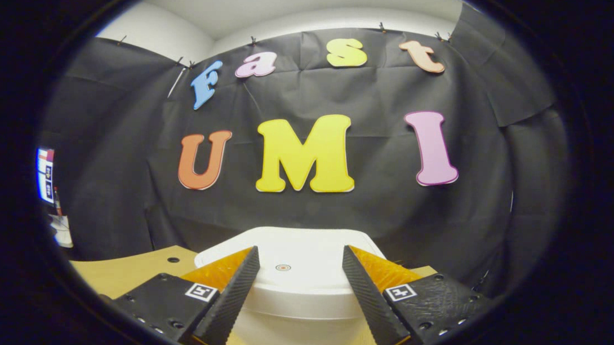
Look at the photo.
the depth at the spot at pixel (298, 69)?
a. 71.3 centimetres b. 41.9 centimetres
a. 71.3 centimetres
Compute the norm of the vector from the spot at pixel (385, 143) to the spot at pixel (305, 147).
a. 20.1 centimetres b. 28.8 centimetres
b. 28.8 centimetres
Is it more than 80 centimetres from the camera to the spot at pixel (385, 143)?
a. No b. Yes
a. No
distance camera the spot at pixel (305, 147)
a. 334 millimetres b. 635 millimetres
b. 635 millimetres
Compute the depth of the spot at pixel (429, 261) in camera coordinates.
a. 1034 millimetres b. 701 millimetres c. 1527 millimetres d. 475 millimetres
d. 475 millimetres
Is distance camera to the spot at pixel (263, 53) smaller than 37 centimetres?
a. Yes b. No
b. No
